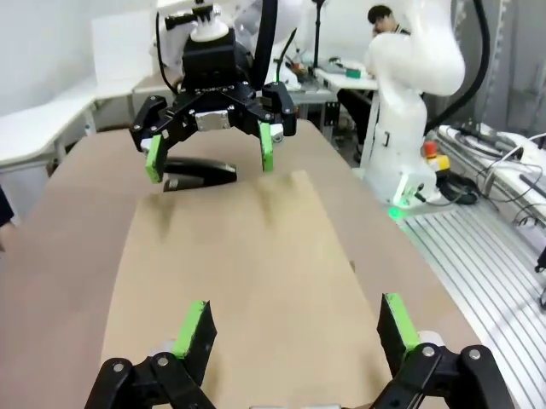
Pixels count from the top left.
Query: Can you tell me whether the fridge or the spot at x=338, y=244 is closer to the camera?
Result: fridge not found
